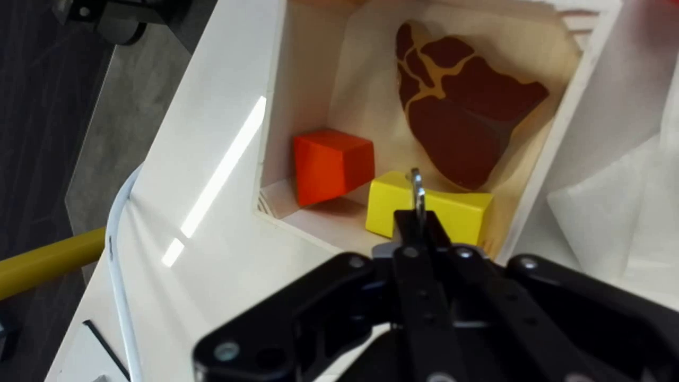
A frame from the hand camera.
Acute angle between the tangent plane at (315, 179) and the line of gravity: 88 deg
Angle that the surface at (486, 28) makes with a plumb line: 84 deg
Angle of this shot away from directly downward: 34 deg
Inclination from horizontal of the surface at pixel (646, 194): 25 deg
